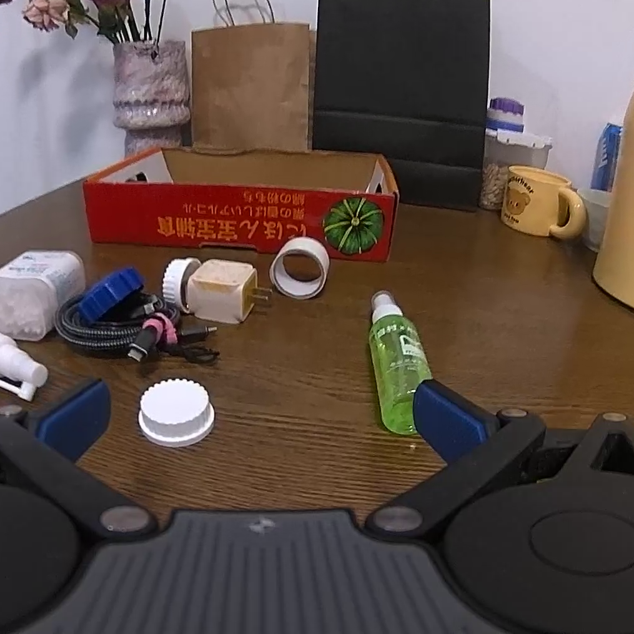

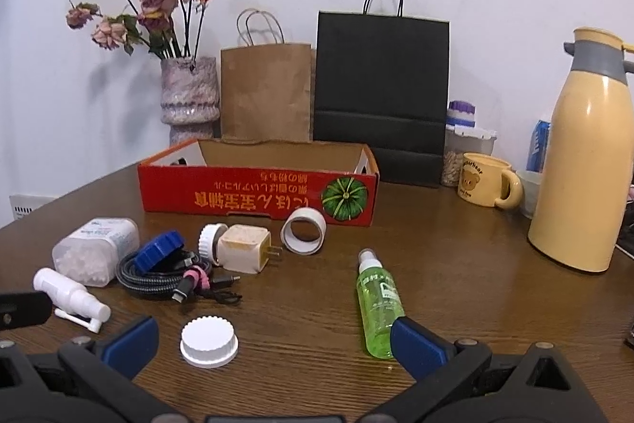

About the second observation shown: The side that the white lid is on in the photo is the left.
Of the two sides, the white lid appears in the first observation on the left.
